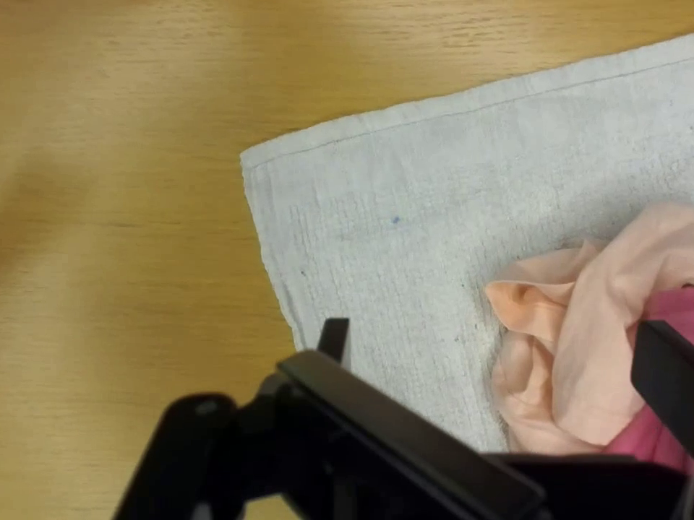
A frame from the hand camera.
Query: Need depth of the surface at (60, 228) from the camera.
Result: Looks like 14.7 in.
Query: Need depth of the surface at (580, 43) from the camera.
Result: Looks like 12.1 in.
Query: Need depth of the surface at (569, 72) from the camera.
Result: Looks like 12.2 in.
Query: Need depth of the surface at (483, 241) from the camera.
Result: Looks like 12.8 in.
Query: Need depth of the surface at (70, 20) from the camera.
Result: Looks like 14.2 in.
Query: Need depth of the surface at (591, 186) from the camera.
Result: Looks like 12.3 in.
